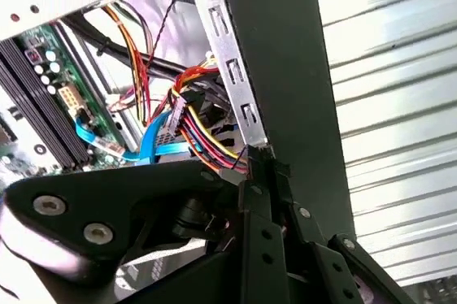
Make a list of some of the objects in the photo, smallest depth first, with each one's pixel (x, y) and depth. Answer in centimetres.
1. multicolored wire bundle: [141, 88], 24.2 cm
2. black cable: [158, 67], 25.0 cm

